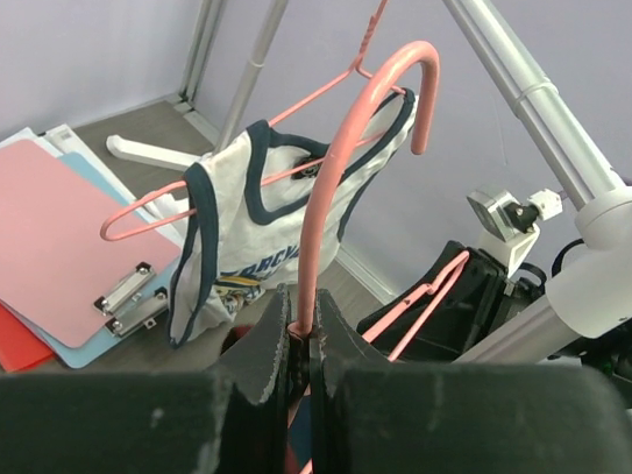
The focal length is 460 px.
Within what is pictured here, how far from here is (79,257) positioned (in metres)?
0.629

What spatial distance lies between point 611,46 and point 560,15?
2.90 inches

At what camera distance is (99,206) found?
69.4cm

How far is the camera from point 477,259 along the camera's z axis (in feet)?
1.246

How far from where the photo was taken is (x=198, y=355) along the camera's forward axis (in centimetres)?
64.2

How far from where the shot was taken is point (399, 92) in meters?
0.459

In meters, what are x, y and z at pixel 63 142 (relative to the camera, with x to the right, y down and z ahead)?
(-0.414, -0.155, 0.741)

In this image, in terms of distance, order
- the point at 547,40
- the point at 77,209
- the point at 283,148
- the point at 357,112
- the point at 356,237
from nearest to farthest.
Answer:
1. the point at 357,112
2. the point at 283,148
3. the point at 547,40
4. the point at 77,209
5. the point at 356,237

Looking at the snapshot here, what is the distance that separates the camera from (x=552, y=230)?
2.377ft

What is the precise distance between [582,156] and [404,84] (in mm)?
606

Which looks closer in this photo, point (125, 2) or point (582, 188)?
point (582, 188)

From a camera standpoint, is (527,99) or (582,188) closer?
(582,188)

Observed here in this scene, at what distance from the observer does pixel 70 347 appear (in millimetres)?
551

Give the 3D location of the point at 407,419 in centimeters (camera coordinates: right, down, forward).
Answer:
(0.6, 1.3, 3.2)

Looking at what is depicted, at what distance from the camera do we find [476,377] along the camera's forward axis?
0.034m

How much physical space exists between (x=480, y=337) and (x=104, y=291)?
1.585ft

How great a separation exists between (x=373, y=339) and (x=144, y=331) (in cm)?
37.6

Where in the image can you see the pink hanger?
[328,165]
